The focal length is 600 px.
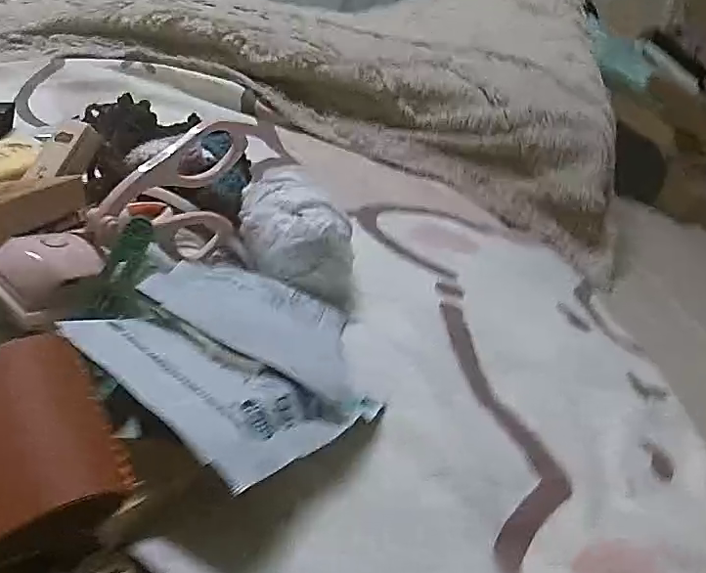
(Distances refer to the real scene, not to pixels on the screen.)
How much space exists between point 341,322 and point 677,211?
0.750 meters

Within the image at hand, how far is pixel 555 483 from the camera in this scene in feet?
0.661

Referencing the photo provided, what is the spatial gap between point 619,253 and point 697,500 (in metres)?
0.351

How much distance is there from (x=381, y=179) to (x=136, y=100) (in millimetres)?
193

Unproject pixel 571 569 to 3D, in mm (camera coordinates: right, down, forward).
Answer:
(73, 83, 168)

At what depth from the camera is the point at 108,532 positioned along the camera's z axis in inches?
5.08

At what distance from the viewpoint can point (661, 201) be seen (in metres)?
0.790

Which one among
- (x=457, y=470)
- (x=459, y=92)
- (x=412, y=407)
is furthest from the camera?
(x=459, y=92)

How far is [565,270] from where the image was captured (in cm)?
40.1

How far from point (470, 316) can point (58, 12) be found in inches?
19.48

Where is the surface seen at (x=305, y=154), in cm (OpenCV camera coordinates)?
(-3.1, -9.7, 43.2)

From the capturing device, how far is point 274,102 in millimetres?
469

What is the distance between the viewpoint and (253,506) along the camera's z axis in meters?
0.155

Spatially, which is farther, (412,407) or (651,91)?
(651,91)

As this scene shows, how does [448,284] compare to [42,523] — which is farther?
[448,284]

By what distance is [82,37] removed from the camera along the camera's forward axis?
0.487 m

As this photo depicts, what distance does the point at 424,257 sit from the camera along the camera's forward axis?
0.325 m

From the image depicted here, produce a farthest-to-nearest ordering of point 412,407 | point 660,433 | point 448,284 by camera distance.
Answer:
1. point 448,284
2. point 660,433
3. point 412,407

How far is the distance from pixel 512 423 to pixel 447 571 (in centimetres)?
8.3

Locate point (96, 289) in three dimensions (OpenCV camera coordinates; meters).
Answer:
(-0.078, -0.001, 0.175)

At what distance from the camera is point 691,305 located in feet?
1.631

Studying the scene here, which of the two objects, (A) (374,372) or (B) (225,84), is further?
(B) (225,84)

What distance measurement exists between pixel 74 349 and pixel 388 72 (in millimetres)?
386
